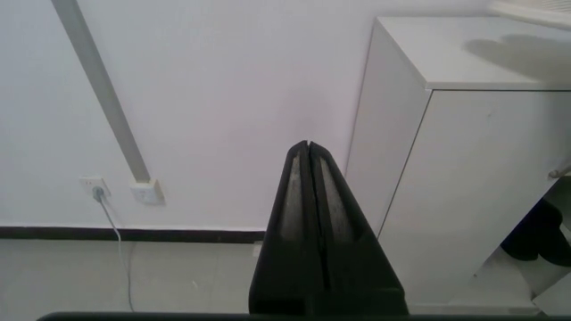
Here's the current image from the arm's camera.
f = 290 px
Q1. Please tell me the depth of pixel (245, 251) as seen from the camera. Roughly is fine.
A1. 97 centimeters

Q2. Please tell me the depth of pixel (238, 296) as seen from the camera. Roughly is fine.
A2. 87 centimeters

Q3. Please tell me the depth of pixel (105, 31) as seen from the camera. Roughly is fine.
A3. 53 centimeters

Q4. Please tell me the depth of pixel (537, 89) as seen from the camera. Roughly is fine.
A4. 31 centimeters

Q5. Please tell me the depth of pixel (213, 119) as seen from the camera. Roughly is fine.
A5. 66 centimeters

